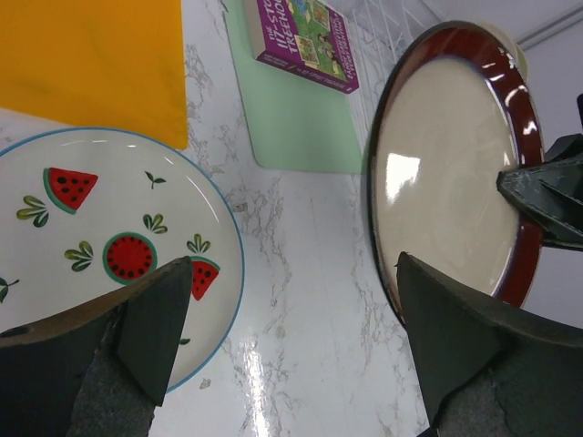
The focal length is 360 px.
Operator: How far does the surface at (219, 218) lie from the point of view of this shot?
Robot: 33.4 cm
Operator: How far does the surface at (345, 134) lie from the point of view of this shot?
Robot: 54.9 cm
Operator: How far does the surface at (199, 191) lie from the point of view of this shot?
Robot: 32.7 cm
